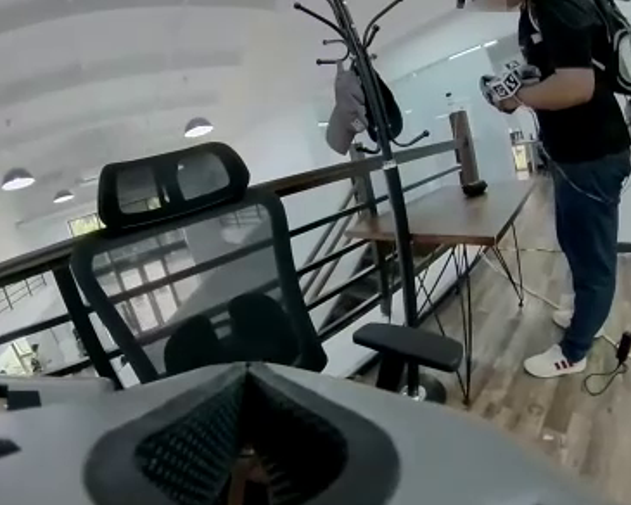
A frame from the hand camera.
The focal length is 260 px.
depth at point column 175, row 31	2.63 m
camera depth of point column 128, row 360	0.42 m
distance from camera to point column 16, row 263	0.44 m
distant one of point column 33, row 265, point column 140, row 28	point column 140, row 28
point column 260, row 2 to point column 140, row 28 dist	1.73 m
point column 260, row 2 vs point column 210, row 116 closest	point column 260, row 2
